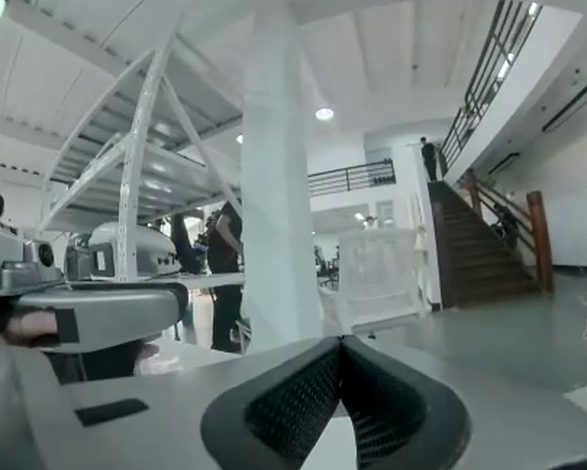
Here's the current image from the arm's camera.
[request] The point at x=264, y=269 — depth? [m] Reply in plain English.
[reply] 0.84 m, roughly.
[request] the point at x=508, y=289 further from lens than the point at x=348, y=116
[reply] nope
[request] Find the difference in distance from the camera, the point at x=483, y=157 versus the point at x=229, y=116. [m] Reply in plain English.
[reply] The point at x=483, y=157 sits 1.91 m further back.
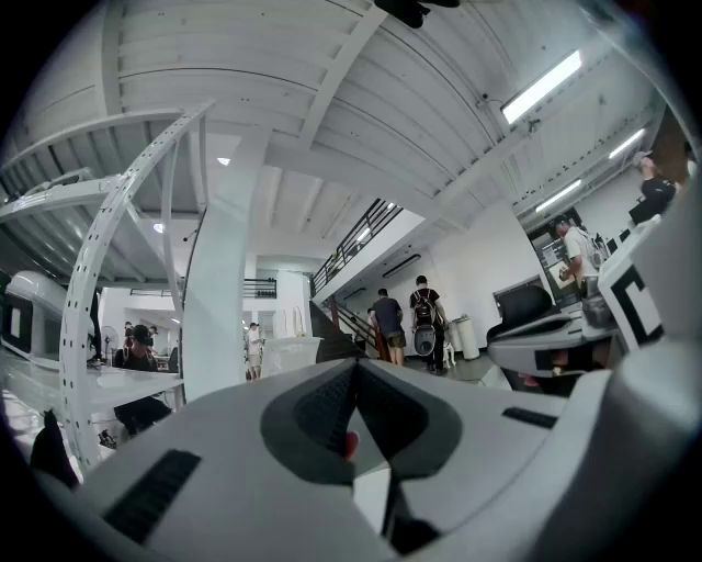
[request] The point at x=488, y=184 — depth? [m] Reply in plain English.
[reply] 2.12 m, roughly.
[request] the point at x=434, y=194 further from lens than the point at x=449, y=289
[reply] nope
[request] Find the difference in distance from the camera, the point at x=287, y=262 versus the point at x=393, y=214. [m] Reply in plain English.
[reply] The point at x=287, y=262 sits 3.23 m further back.
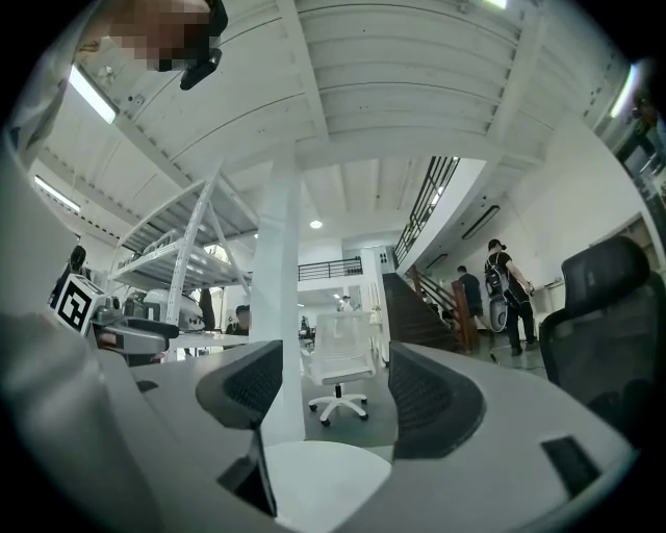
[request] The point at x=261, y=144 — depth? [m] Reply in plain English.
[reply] 1.37 m, roughly.
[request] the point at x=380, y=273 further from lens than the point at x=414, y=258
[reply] nope
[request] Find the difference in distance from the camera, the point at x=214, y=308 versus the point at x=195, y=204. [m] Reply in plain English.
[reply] The point at x=214, y=308 sits 4.18 m further back.
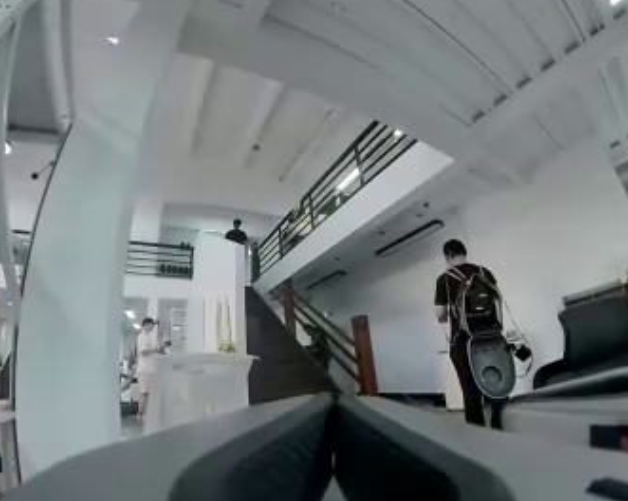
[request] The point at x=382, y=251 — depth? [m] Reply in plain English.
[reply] 4.32 m, roughly.
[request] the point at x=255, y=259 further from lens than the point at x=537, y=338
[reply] yep
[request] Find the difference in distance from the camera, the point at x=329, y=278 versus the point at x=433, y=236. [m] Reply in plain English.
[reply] The point at x=329, y=278 sits 1.58 m further back.
